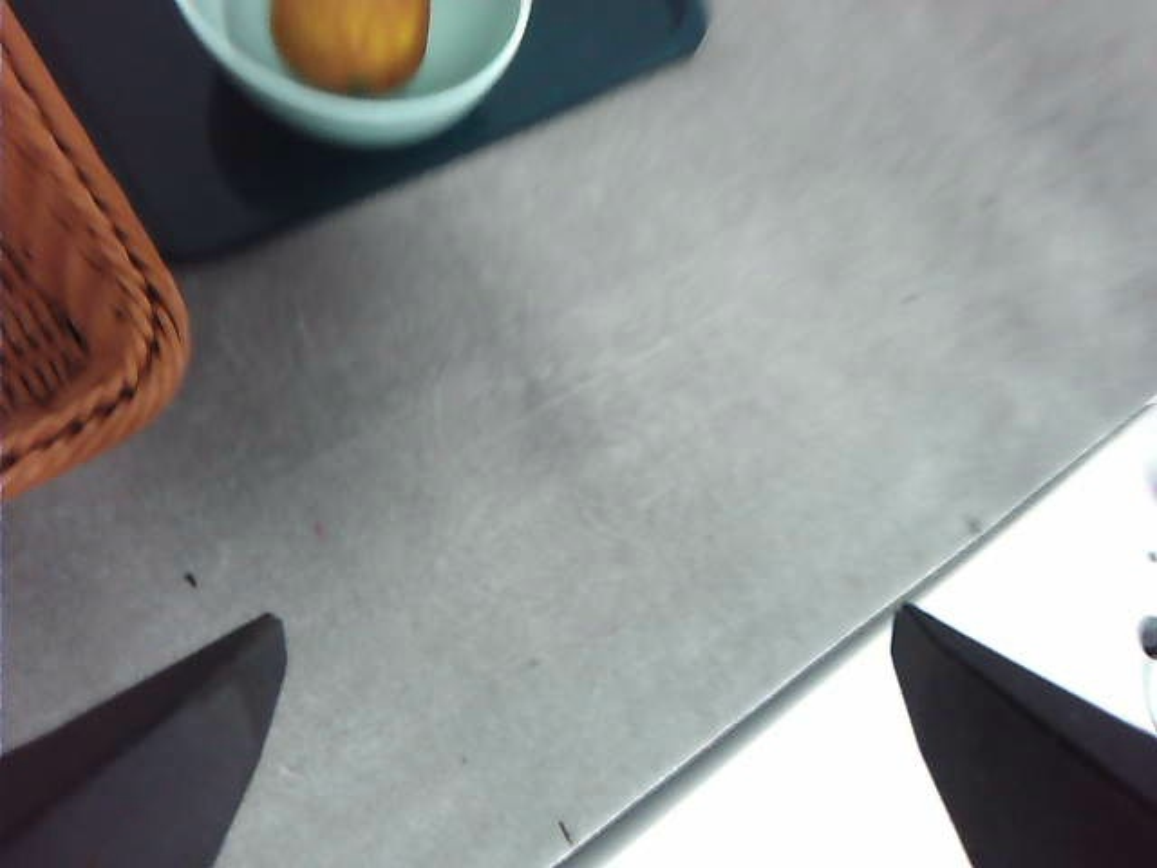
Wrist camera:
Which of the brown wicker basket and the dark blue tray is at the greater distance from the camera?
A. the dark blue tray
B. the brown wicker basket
A.
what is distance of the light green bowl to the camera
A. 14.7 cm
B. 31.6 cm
B.
